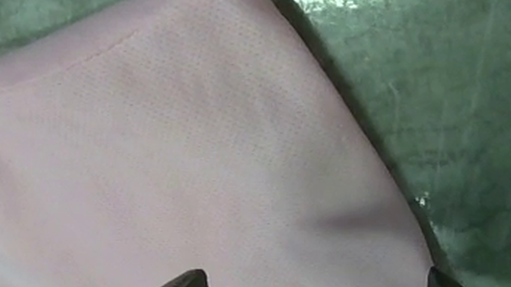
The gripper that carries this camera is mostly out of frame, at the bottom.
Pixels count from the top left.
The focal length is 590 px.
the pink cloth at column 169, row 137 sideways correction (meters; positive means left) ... +0.045
